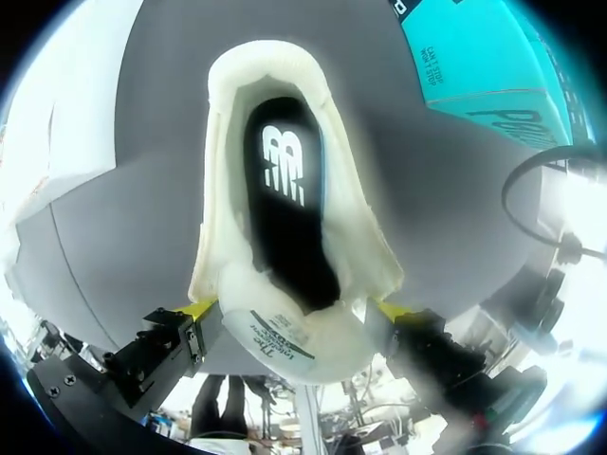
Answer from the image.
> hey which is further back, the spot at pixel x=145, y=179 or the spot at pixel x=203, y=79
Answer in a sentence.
When the spot at pixel x=145, y=179 and the spot at pixel x=203, y=79 are compared by camera distance, the farther is the spot at pixel x=145, y=179.
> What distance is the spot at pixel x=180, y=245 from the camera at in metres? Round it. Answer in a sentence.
The camera is separated from the spot at pixel x=180, y=245 by 0.19 m.
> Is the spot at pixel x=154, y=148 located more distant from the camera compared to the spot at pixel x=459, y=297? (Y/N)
N
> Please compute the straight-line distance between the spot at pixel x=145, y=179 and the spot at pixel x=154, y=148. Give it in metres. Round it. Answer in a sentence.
The direct distance between the spot at pixel x=145, y=179 and the spot at pixel x=154, y=148 works out to 0.03 m.
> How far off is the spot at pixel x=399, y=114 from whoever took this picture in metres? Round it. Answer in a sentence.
The z-distance from the camera to the spot at pixel x=399, y=114 is 0.17 m.
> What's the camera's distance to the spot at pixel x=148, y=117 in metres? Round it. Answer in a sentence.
The range from the camera to the spot at pixel x=148, y=117 is 0.14 m.
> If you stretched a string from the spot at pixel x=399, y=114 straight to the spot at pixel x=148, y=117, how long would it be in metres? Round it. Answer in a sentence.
Measured in 3D, the distance from the spot at pixel x=399, y=114 to the spot at pixel x=148, y=117 is 0.26 m.
